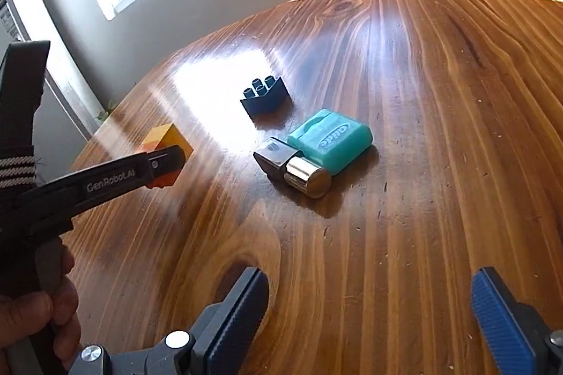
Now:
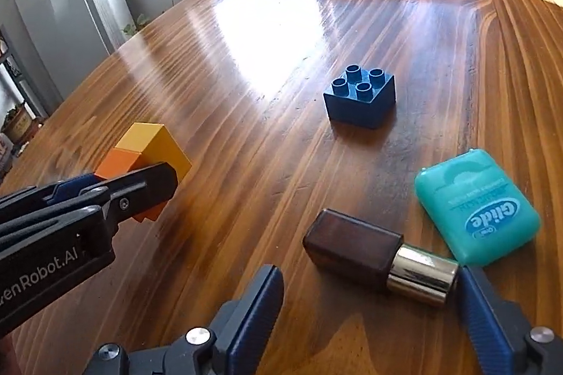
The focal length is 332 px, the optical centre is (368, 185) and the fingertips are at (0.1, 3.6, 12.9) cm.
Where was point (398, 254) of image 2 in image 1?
[291, 160]
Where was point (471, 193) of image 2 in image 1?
[318, 131]
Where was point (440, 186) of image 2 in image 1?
[301, 134]
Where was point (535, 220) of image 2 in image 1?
[365, 130]
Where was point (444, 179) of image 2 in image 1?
[303, 130]
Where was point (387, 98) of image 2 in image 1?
[279, 91]
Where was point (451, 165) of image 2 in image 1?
[307, 122]
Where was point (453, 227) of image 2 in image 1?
[309, 150]
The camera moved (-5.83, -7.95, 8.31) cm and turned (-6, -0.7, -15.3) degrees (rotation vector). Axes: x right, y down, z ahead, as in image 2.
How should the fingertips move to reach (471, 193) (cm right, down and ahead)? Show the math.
In image 1: (318, 131)
Lens distortion: small
Corrected for the turn = (318, 131) rotated by (6, 0.7, 15.3) degrees = (342, 84)
Disparity in x = 342 - 471 = -129 px
Pixels from centre = 342 - 368 = -26 px
Depth = (focal length * move right - pixels from centre * move ahead) / disparity = (332 * (-5.83) - (-26) * 8.31) / (-129) = (-1935.56 - (-216.06)) / (-129) = -1719.5 / (-129) = 13.3 cm
Right of the camera ~ 4.3 cm
Down from the camera ~ 0.3 cm
Offset = (right, down, depth) - fingertips = (4.3, 0.3, 13.3) - (0.1, 3.6, 12.9) = (4.2, -3.3, 0.4) cm
Would closing now pinch that exact spot? no
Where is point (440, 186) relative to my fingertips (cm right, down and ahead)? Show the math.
In image 1: (301, 134)
Lens distortion: small
Corrected for the turn = (301, 134) rotated by (6, 0.7, 15.3) degrees = (324, 82)
Disparity in x = 324 - 440 = -116 px
Pixels from centre = 324 - 368 = -44 px
Depth = (focal length * move right - pixels from centre * move ahead) / disparity = (332 * (-5.83) - (-44) * 8.31) / (-116) = (-1935.56 - (-365.64)) / (-116) = -1569.92 / (-116) = 13.5 cm
Right of the camera = (x - centre x) * depth / focal length = (440 - 368) * 13.5 / 332 = 2.9 cm
Down from the camera = (y - centre y) * depth / focal length = (186 - 185) * 13.5 / 332 = 0.0 cm
Offset = (right, down, depth) - fingertips = (2.9, 0.0, 13.5) - (0.1, 3.6, 12.9) = (2.8, -3.6, 0.6) cm
Would closing now pinch that exact spot? no
